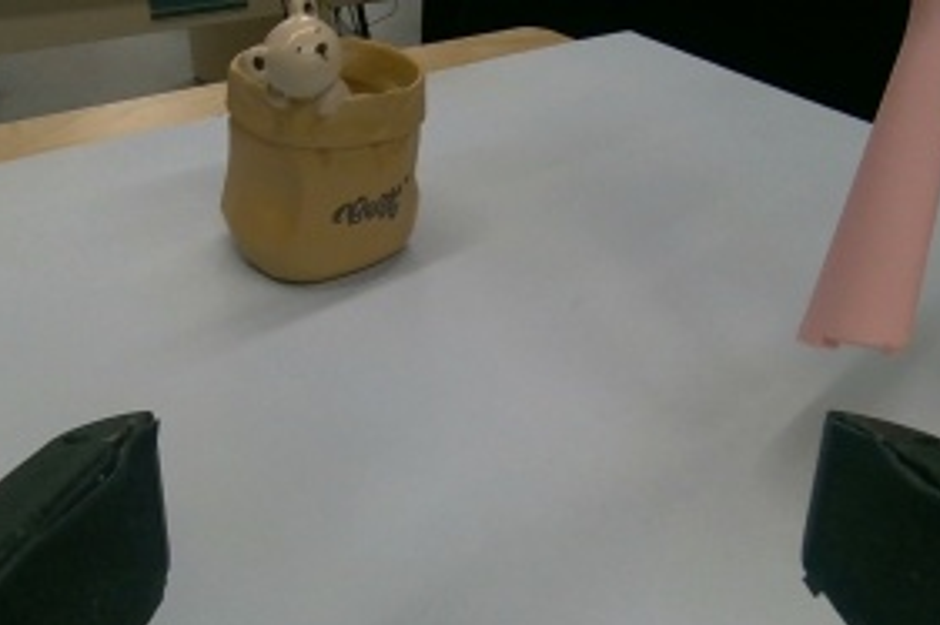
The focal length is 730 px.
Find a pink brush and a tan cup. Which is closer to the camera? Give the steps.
Pink brush: pixel (874, 265), depth ≈ 21.6 cm
Tan cup: pixel (319, 188), depth ≈ 27.8 cm
Compare the depths: 21.6 < 27.8
Closer: pink brush
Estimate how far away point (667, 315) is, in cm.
31.5
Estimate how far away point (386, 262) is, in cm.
32.7
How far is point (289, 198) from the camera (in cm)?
28.1
